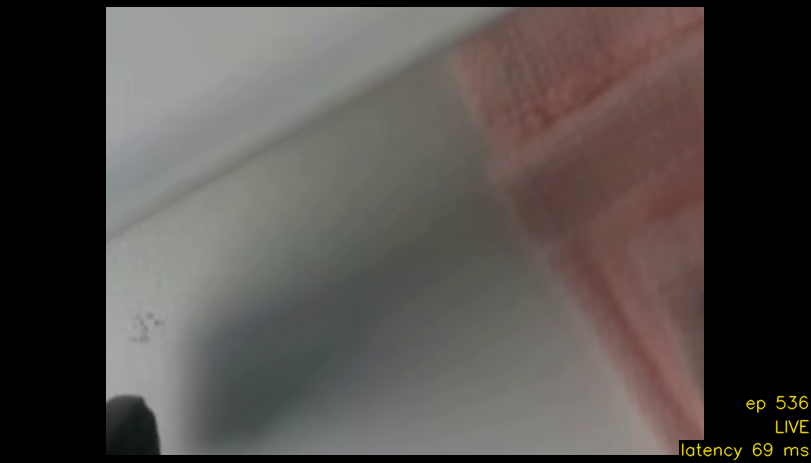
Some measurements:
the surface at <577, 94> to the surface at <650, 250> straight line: 1 inch.
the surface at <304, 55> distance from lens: 5 inches.
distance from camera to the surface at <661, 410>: 5 inches.
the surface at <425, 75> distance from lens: 5 inches.
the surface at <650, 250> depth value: 5 inches.
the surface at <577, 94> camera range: 5 inches.
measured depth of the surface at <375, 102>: 5 inches.
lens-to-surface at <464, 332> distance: 5 inches.
